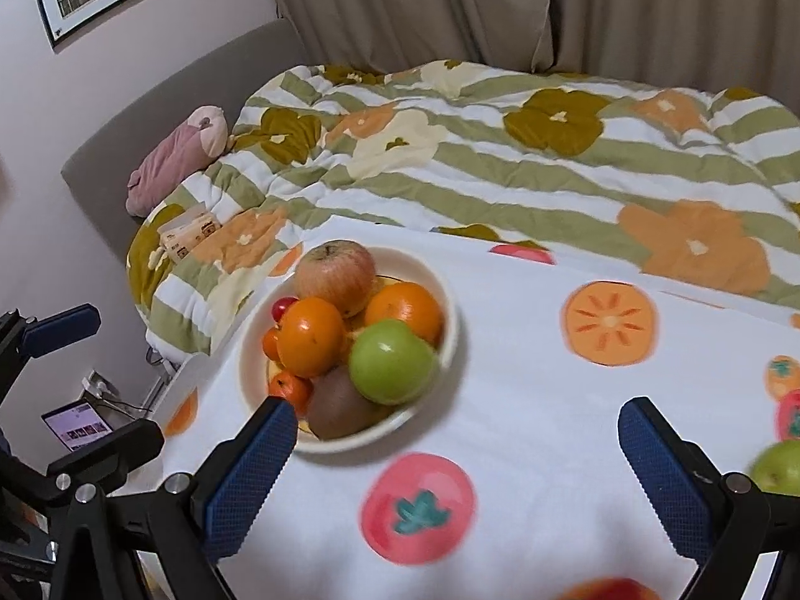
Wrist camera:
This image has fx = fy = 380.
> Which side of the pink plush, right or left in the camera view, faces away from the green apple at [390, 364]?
left
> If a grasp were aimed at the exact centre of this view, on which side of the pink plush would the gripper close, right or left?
right
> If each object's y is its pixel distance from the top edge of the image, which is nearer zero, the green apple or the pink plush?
the pink plush
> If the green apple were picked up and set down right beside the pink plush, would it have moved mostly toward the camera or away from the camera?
away from the camera
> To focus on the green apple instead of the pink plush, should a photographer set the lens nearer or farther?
nearer
